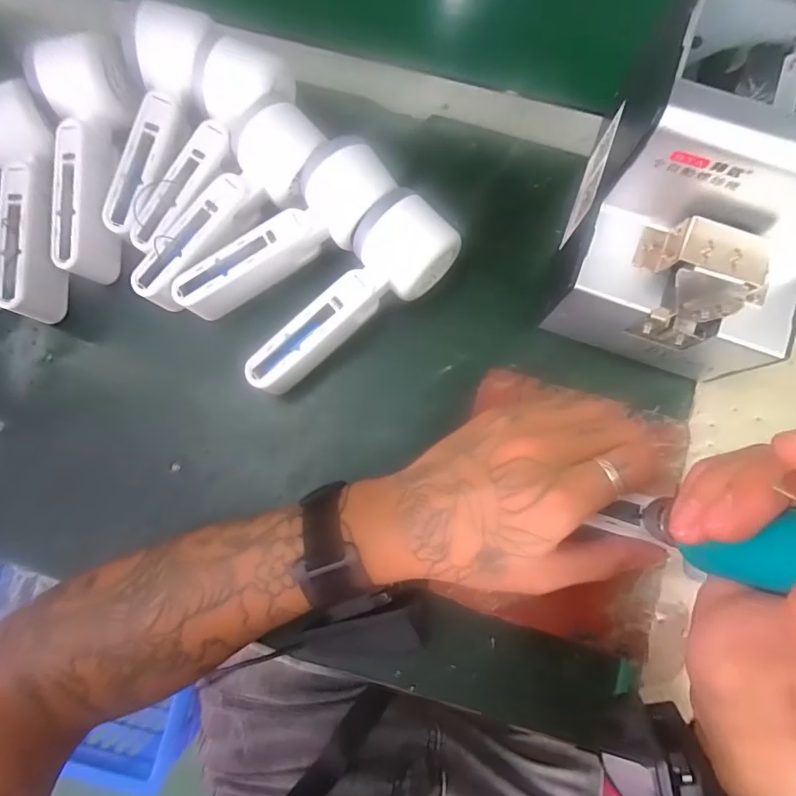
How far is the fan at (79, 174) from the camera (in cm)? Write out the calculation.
Edges: (73, 34), (104, 284)
Actual span: about 17.6 cm
Span in pixels = sqrt((104 - 73)^2 + (284 - 34)^2) = 252 px
Focal length: about 470 px
Depth = focal length * actual span / span in pixels = 470 * 17.6 / 252 = 32.8 cm
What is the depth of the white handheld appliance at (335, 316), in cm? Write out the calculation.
Edges: (437, 211), (273, 394)
Actual span: about 16.8 cm
Span in pixels = sqrt((437 - 273)^2 + (394 - 211)^2) = 246 px
Depth = focal length * actual span / span in pixels = 470 * 16.8 / 246 = 32.1 cm
